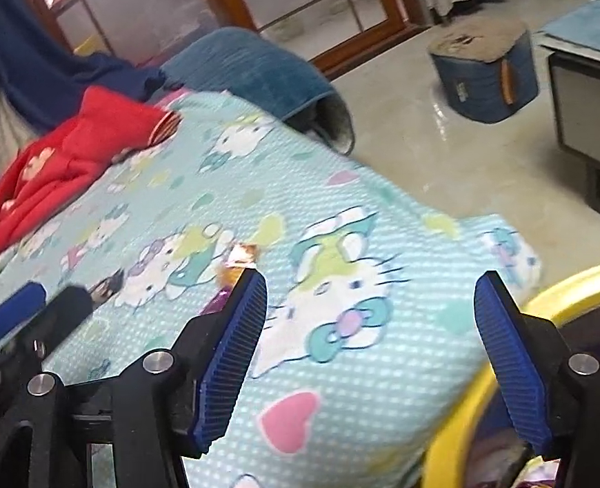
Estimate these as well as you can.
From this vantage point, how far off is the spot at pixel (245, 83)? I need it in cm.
about 96.4 cm
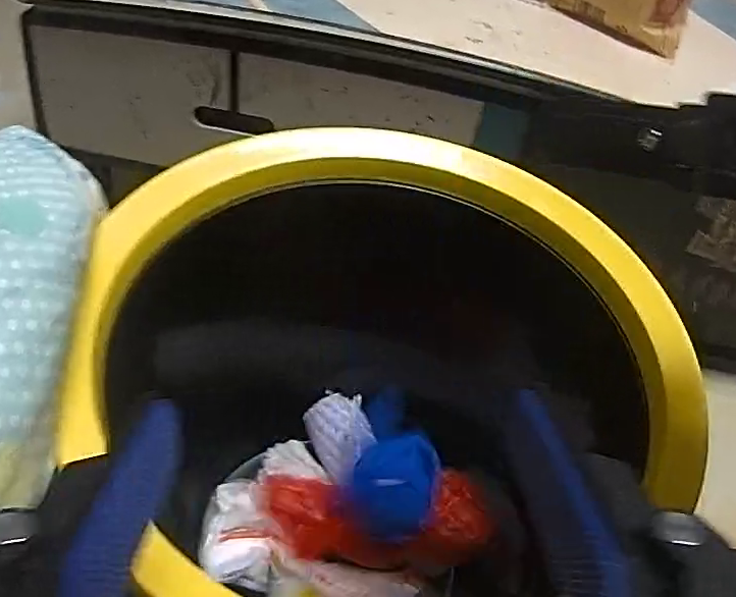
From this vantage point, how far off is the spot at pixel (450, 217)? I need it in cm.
about 34.3 cm
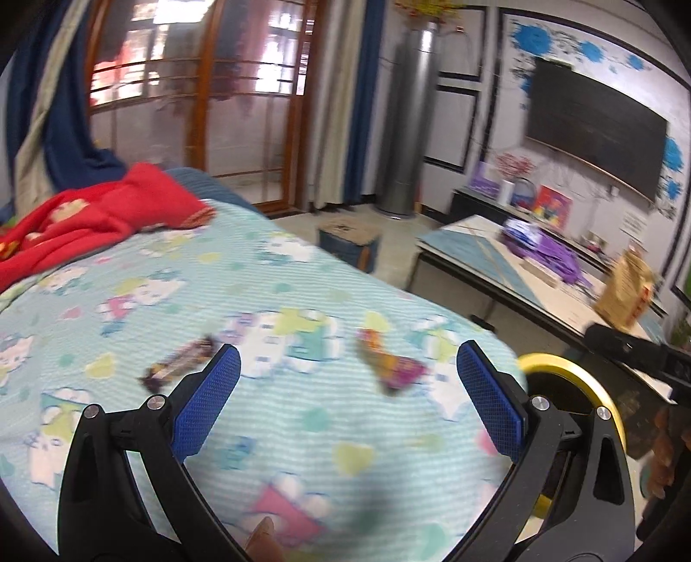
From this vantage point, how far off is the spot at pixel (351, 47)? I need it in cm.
about 141.7 cm
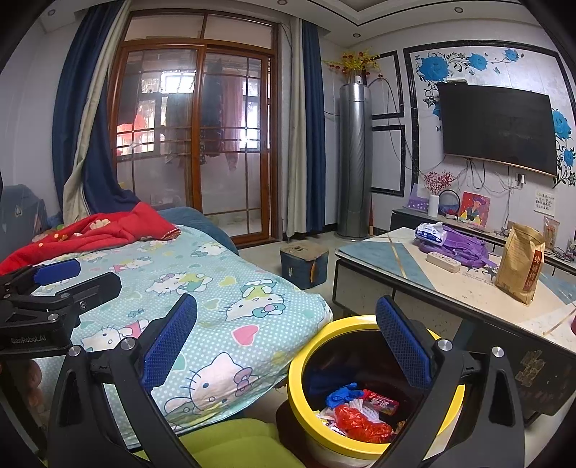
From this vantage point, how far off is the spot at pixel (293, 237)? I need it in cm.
about 243.9 cm
